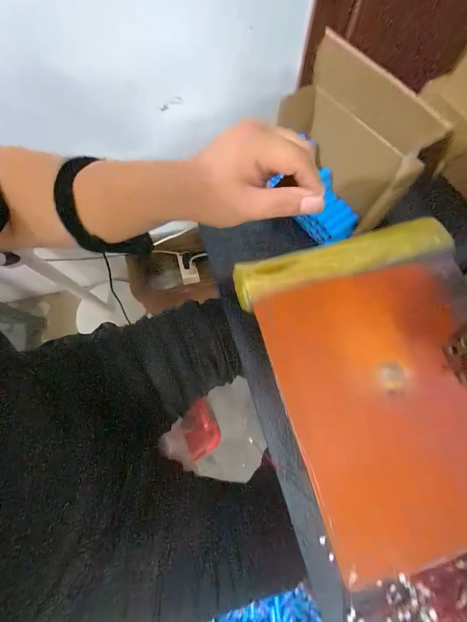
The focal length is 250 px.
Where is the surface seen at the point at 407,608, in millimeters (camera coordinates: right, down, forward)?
(174, 298, 248)

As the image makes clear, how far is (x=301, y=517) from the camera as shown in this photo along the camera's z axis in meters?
0.28

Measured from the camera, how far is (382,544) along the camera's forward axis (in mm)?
179

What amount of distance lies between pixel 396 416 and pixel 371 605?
0.21 metres

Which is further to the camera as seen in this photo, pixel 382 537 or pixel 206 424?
pixel 206 424

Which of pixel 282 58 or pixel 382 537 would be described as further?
pixel 282 58

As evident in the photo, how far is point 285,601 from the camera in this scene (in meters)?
0.63

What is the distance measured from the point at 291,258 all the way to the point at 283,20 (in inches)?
21.31

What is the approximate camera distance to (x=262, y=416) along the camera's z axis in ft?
1.04

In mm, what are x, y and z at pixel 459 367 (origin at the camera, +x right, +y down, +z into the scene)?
(131, 33, 143)

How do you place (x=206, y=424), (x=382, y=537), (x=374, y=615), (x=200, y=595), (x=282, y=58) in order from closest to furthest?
(x=382, y=537) < (x=374, y=615) < (x=200, y=595) < (x=282, y=58) < (x=206, y=424)

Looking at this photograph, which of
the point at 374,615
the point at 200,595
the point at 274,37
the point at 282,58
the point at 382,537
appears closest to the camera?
the point at 382,537

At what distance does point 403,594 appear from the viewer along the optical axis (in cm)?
25.2

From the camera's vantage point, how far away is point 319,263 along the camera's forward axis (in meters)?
0.24

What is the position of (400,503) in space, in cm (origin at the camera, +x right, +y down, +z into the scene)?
(13.0, 14.9, 19.2)

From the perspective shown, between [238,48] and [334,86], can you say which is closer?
[334,86]

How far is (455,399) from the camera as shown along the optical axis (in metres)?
0.21

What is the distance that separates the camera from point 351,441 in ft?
0.73

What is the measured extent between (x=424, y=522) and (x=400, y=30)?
852 mm

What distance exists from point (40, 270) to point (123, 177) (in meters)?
0.61

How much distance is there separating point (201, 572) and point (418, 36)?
1096mm

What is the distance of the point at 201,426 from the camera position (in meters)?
0.80

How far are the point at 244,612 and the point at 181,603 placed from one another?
45.2cm
